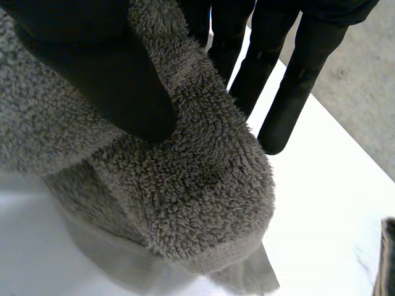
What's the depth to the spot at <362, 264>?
The spot at <362, 264> appears at a camera distance of 0.26 metres.
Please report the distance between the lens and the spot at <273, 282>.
The estimated depth of the spot at <273, 282> from the camera is 0.18 metres.
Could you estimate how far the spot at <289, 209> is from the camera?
The camera sees the spot at <289, 209> at a depth of 0.25 metres.
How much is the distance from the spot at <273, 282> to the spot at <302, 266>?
Measured point to point, the spot at <273, 282> and the spot at <302, 266> are 0.04 metres apart.
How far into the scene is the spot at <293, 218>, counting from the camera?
The spot at <293, 218> has a depth from the camera of 0.24 metres.
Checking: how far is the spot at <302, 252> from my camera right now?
In camera coordinates, the spot at <302, 252> has a depth of 0.22 metres.
